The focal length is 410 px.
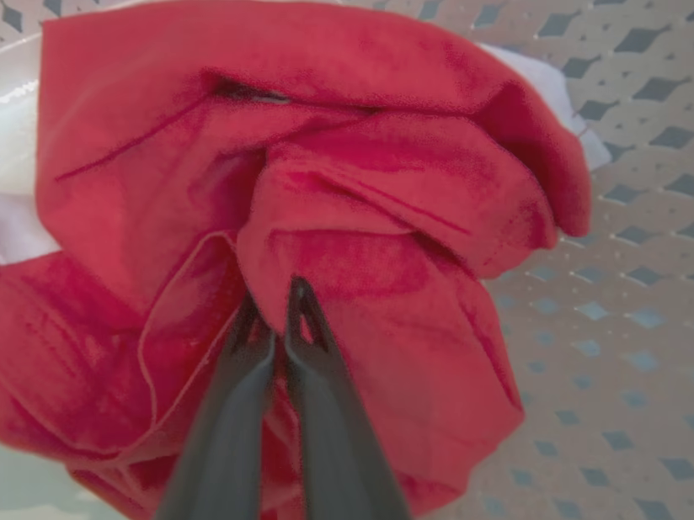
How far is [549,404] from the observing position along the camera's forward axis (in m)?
0.13

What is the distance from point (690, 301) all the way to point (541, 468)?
2.35 inches

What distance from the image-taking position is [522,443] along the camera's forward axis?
132mm

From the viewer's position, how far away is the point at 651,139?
102 millimetres

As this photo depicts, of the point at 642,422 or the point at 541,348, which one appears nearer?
the point at 642,422

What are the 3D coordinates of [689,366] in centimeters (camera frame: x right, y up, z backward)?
(8.2, -2.6, -10.8)

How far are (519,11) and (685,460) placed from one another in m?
0.12

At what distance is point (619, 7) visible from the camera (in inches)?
3.68

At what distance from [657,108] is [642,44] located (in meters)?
0.01

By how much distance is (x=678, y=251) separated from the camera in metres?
0.11

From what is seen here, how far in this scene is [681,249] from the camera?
10.6cm

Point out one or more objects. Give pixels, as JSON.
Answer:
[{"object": "red clothing", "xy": [340, 181]}]

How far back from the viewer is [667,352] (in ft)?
0.37

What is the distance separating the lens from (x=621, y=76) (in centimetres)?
10.1

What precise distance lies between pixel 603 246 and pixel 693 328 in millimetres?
28

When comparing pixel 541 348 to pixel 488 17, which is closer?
pixel 488 17

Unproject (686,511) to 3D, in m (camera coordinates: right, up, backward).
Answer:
(0.077, -0.057, -0.099)
